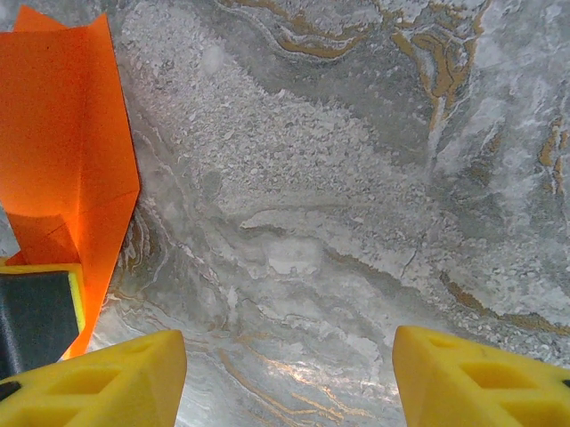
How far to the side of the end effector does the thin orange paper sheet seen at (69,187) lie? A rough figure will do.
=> Left: 0.13 metres.
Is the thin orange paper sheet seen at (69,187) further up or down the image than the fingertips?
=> Up.
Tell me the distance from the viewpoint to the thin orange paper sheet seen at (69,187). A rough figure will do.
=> 0.20 metres.
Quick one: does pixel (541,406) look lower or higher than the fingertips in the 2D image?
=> Lower.
